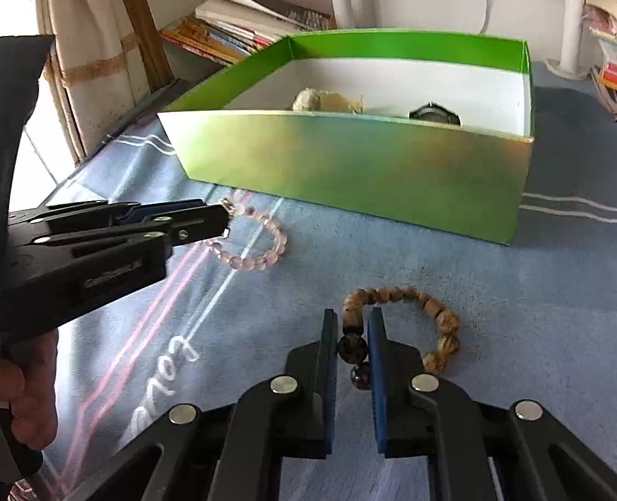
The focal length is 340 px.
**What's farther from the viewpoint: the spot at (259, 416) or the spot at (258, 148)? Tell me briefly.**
The spot at (258, 148) lies farther out.

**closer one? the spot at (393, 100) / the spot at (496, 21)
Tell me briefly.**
the spot at (393, 100)

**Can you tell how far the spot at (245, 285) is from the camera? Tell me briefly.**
I'd estimate 20.3 centimetres.

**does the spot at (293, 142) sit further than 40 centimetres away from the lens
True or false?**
False.

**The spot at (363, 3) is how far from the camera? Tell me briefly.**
The depth is 44.1 centimetres.

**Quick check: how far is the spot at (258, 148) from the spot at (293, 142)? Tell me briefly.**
approx 3.3 centimetres

